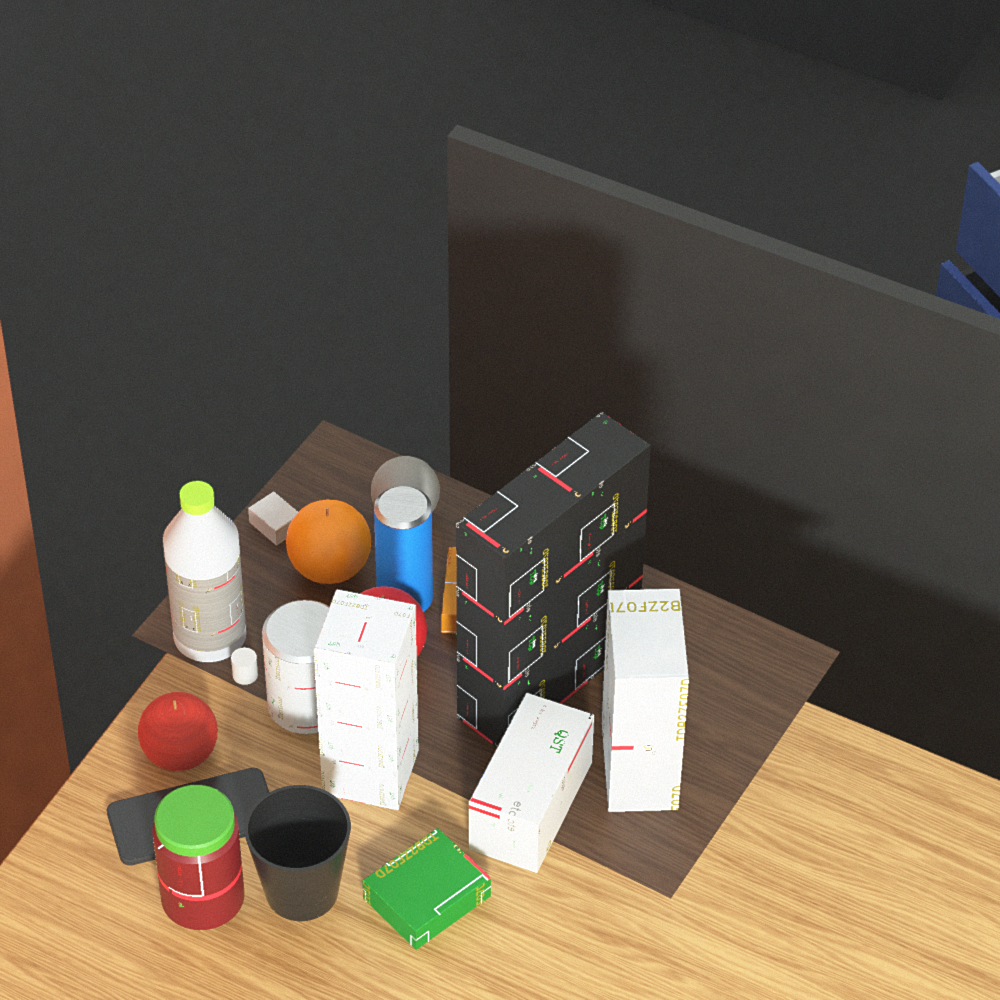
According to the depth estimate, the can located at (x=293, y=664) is two hundred eighty-one centimetres from the camera.
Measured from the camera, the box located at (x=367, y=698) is two hundred seventy-two centimetres away.
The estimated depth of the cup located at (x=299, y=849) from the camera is two hundred seventy-eight centimetres.
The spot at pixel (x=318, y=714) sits two hundred seventy-five centimetres from the camera.
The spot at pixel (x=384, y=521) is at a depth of two hundred eighty-nine centimetres.
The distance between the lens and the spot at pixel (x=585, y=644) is two hundred eighty-eight centimetres.
